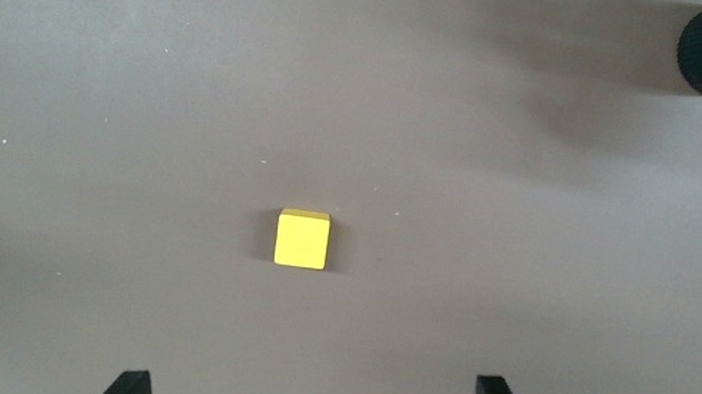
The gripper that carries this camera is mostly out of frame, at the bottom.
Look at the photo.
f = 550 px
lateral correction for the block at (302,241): left
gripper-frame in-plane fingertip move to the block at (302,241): 3.7 cm to the left, then 3.5 cm down
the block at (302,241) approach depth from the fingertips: 37.6 cm
